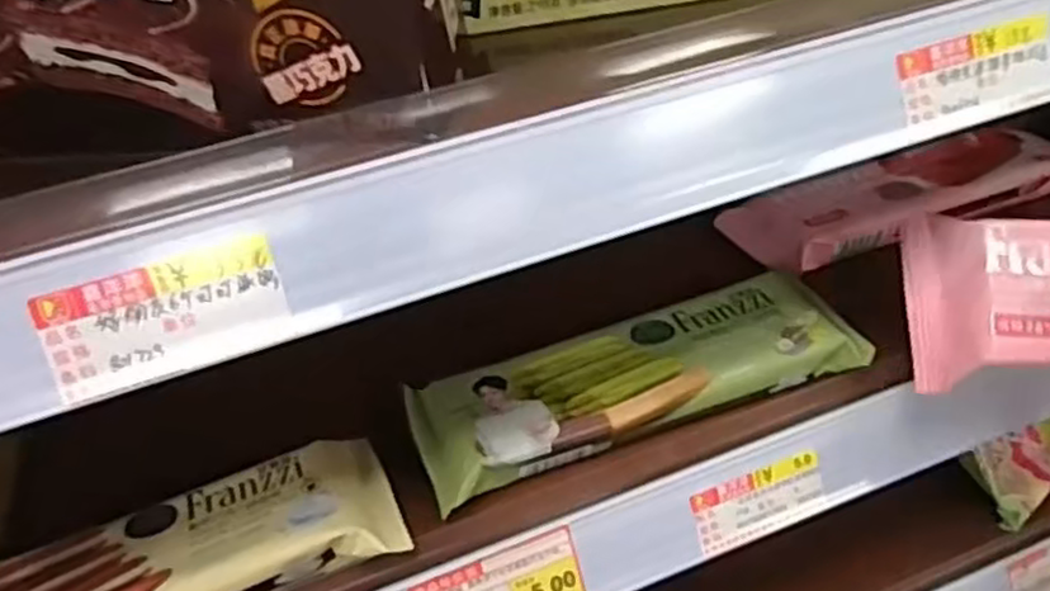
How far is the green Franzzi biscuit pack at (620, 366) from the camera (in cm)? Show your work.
Edges: (420, 461), (834, 311)
True size ≈ 20.3 cm
Size in pixels = √((834 − 420)² + (461 − 311)²) = 440 px
Focal length ≈ 860 px
Depth = focal length × true size / size in pixels = 860 × 20.3 / 440 = 39.7 cm
